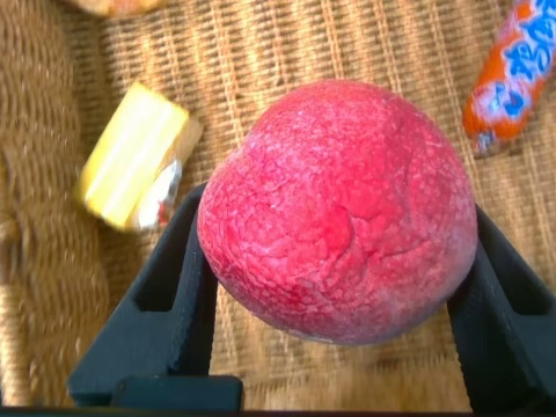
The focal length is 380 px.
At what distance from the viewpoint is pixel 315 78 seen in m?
0.20

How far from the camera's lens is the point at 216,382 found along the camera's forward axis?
66 millimetres

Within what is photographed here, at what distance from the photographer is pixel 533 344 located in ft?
0.24

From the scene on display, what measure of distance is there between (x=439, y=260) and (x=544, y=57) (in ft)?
0.48

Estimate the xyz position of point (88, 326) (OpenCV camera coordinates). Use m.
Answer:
(-0.092, 0.057, 0.187)

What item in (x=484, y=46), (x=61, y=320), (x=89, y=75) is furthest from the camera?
(x=89, y=75)

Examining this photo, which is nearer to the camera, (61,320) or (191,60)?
(61,320)

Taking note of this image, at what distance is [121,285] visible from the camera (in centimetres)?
20.9

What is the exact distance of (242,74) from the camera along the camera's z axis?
0.21 meters

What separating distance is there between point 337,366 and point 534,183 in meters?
0.14

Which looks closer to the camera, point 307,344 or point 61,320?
point 61,320

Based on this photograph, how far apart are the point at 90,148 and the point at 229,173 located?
15.7cm

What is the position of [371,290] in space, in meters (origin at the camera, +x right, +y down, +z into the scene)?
(0.019, 0.016, 0.074)

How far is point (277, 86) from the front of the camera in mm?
206

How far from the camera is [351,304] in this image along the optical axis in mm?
75

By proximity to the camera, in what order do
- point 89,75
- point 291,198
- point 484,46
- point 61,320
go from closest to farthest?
1. point 291,198
2. point 61,320
3. point 484,46
4. point 89,75

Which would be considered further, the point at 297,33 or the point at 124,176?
the point at 297,33

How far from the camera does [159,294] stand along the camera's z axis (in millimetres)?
92

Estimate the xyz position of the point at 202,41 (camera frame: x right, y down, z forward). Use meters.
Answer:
(-0.042, -0.093, 0.212)

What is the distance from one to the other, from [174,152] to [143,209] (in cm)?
3.2

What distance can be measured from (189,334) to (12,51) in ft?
0.56

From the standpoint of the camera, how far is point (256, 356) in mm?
198

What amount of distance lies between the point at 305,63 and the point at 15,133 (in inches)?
5.56
